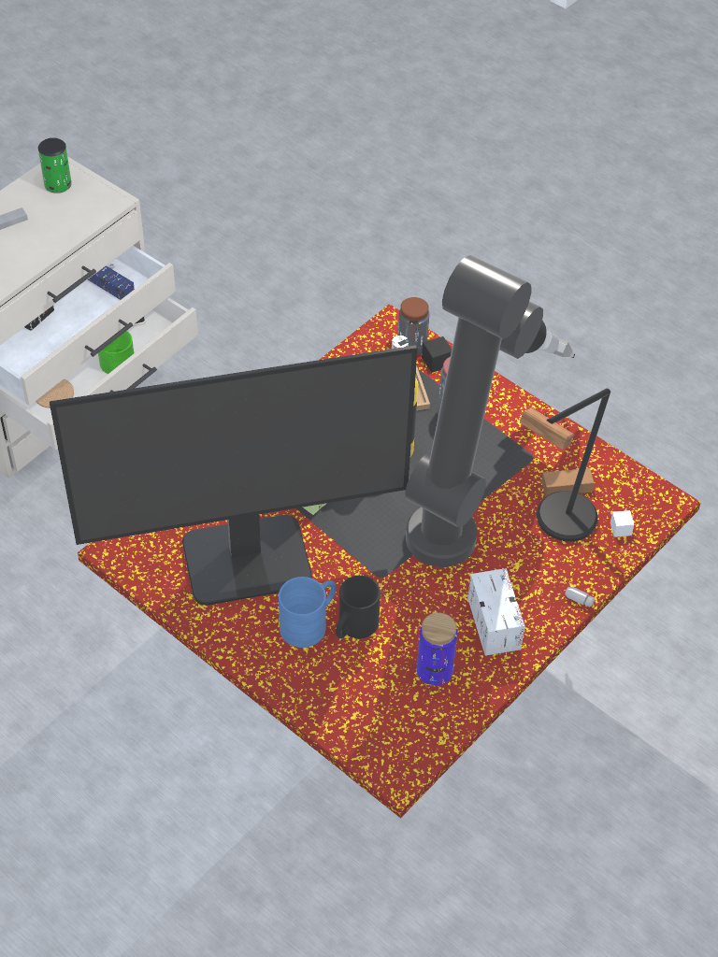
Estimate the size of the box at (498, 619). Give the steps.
Real span ≈ 14.7 cm
Edges: (484, 572), (508, 651)
Span in pixels = √((508 − 484)² + (651 − 572)²) = 83 px
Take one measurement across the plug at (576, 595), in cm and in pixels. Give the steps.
Real span ≈ 5.4 cm
Edges: (566, 590), (593, 603)
Span in pixels = √((593 − 566)² + (603 − 590)²) = 30 px
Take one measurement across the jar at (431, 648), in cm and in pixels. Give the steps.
Real span ≈ 6.0 cm
Edges: (419, 647), (454, 650)
Span in pixels = √((454 − 419)² + (650 − 647)²) = 35 px
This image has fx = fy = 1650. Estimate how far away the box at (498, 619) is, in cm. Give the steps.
Depth = focal length × real span ÷ span in pixels = 1650 × 14.7 ÷ 83 = 292.2 cm
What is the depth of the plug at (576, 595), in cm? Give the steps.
Depth = focal length × real span ÷ span in pixels = 1650 × 5.4 ÷ 30 = 297.0 cm
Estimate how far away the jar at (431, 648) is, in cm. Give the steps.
Depth = focal length × real span ÷ span in pixels = 1650 × 6.0 ÷ 35 = 282.9 cm
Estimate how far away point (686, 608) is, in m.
3.928
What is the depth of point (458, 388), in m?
2.764
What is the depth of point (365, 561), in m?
3.046
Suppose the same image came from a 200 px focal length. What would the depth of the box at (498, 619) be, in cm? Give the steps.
Depth = focal length × real span ÷ span in pixels = 200 × 14.7 ÷ 83 = 35.4 cm
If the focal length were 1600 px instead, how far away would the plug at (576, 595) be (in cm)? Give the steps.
Depth = focal length × real span ÷ span in pixels = 1600 × 5.4 ÷ 30 = 288.0 cm
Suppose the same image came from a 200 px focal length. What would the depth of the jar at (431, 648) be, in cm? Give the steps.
Depth = focal length × real span ÷ span in pixels = 200 × 6.0 ÷ 35 = 34.3 cm
